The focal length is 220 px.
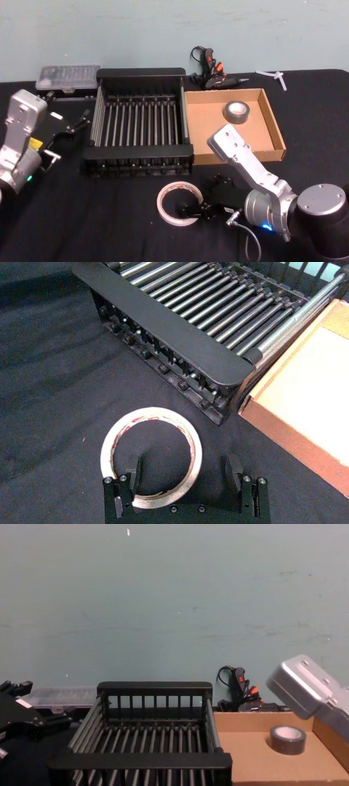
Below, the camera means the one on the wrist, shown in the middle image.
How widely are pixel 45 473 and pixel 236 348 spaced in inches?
9.79

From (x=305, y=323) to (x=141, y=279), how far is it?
0.693ft

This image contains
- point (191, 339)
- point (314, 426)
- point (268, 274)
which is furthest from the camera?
point (268, 274)

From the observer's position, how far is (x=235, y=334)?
0.940ft

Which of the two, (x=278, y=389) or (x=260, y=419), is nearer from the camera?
(x=260, y=419)

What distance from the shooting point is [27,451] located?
205mm

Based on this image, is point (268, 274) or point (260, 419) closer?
point (260, 419)

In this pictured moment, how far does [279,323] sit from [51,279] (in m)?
0.377

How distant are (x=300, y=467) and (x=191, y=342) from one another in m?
0.153

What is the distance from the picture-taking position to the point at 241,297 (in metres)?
0.315

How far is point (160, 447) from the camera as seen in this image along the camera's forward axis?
8.21 inches

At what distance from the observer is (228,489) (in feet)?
0.617

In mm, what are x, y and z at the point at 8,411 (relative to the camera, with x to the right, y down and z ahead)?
(-179, 16, 228)

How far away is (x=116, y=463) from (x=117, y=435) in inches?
1.04

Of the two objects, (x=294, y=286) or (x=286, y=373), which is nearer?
(x=286, y=373)

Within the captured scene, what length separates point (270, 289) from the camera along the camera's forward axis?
32.9 centimetres

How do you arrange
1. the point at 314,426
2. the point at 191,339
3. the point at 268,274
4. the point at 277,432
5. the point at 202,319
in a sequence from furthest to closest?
1. the point at 268,274
2. the point at 202,319
3. the point at 314,426
4. the point at 277,432
5. the point at 191,339

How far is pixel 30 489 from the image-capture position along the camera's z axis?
0.613 ft

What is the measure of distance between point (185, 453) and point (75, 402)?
0.437 feet

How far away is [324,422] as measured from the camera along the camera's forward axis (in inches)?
8.72

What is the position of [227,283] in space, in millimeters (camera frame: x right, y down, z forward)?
(84, -184, 346)

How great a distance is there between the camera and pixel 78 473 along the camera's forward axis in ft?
0.638

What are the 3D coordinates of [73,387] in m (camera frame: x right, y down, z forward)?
(-0.118, -0.010, 0.246)
